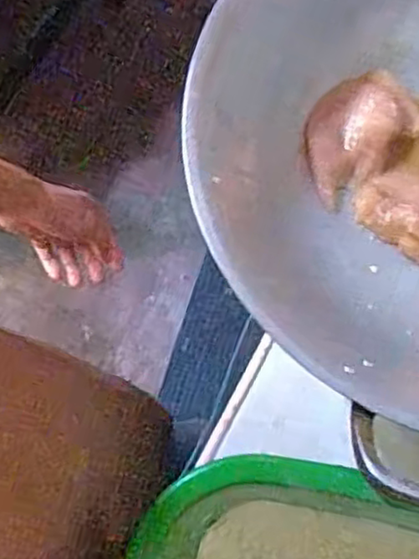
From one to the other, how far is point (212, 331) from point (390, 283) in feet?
0.511

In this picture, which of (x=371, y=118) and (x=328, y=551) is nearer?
(x=328, y=551)

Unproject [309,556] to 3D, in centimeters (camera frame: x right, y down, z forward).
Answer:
(7.4, 20.3, 48.0)

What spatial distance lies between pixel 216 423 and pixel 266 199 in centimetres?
18.4

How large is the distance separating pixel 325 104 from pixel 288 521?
334 mm

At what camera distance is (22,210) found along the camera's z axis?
0.647m

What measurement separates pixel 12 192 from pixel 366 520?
1.385ft

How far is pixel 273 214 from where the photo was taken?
0.509 m

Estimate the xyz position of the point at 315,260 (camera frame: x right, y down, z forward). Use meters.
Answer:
(0.082, -0.014, 0.500)

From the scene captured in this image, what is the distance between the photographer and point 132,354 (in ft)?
4.713

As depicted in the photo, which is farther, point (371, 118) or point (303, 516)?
point (371, 118)

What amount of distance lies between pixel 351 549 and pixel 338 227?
0.247 meters

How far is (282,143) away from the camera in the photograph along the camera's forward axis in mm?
540

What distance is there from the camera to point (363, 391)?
0.413 m

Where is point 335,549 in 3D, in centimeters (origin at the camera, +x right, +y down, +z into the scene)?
(9.3, 19.8, 47.8)

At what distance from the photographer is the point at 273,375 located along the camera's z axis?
54.0 centimetres

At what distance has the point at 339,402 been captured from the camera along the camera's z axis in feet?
1.755

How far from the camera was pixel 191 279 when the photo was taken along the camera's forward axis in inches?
57.01

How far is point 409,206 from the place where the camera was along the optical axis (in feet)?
1.726

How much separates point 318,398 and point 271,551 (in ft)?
0.406

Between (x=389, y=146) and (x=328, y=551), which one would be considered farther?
(x=389, y=146)
